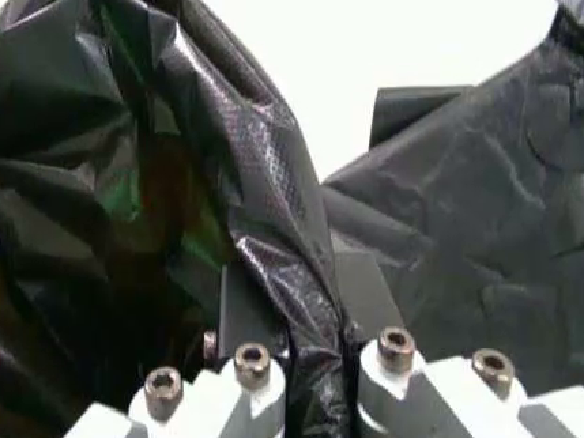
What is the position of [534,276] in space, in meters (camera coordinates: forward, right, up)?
(0.321, 0.164, -0.030)

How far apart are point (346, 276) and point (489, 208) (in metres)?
0.244

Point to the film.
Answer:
[315, 323]

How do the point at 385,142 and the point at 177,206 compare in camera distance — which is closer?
the point at 177,206

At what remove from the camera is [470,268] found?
12.96 inches

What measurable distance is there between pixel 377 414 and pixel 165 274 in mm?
78

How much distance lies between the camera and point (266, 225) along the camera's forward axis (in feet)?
0.354

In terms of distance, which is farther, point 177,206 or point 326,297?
point 177,206

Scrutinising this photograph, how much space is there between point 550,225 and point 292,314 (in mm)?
278

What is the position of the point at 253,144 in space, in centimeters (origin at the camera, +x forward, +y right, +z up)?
(11.0, -1.0, 1.4)

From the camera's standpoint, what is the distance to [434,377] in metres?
0.081

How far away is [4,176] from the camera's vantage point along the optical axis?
0.433 ft

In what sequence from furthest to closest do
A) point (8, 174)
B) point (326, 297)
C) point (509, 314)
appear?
point (509, 314) → point (8, 174) → point (326, 297)

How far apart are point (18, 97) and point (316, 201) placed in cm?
9.2

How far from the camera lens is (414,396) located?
0.084 m

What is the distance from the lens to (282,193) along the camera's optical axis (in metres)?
0.109

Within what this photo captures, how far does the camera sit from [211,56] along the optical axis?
11.9 cm

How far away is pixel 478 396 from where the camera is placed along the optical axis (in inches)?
3.02
